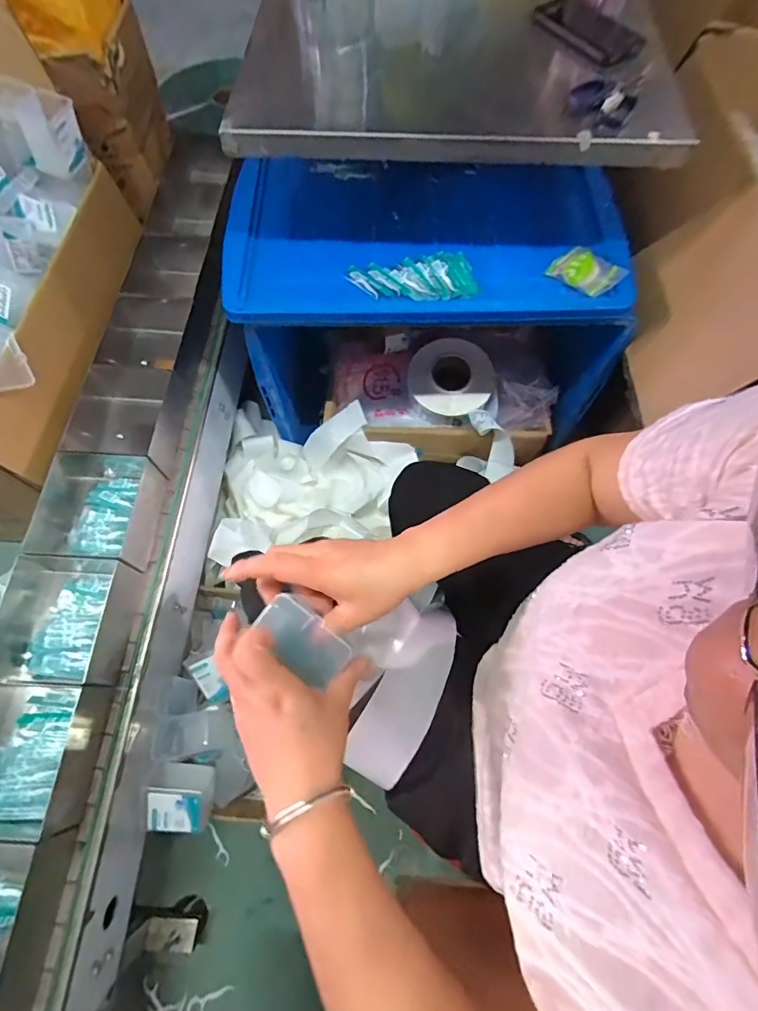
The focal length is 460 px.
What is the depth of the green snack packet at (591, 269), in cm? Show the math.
Edges: (556, 258), (615, 286)
Physical size ≈ 10.0 cm
Size in pixels = sqrt((615 - 556)^2 + (286 - 258)^2) = 65 px
Depth = focal length * physical size / size in pixels = 460 * 10.0 / 65 = 70.8 cm
